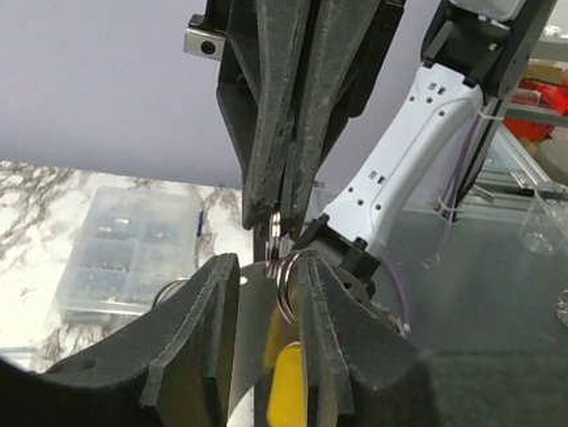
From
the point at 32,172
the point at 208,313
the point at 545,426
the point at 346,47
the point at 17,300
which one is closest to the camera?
the point at 545,426

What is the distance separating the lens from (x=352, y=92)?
19.9 centimetres

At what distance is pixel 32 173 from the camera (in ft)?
2.426

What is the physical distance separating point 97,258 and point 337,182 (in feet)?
1.360

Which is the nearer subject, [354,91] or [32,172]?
[354,91]

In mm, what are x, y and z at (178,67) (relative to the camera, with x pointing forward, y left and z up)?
(710, 146, 203)

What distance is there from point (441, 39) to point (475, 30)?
3.2 centimetres

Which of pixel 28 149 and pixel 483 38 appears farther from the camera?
pixel 28 149

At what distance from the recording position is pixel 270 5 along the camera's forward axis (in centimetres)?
14.8

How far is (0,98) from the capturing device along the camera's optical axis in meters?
0.724

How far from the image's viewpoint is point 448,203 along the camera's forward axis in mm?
849

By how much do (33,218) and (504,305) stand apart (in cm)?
64.2

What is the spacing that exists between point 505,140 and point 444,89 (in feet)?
2.469

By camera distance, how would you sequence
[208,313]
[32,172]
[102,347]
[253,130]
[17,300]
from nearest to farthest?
[102,347], [208,313], [253,130], [17,300], [32,172]

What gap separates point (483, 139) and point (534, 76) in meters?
0.723

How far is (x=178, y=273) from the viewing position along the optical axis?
0.599 m

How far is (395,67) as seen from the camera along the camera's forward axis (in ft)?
2.420

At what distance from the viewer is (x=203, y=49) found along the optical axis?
8.05 inches

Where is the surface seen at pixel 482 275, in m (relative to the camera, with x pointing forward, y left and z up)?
(0.748, -0.291, -0.091)

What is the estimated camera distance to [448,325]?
65.3 centimetres

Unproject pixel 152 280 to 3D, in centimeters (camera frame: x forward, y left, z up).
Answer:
(58.1, 14.8, -7.6)

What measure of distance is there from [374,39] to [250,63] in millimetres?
50

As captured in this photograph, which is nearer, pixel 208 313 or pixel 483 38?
pixel 208 313
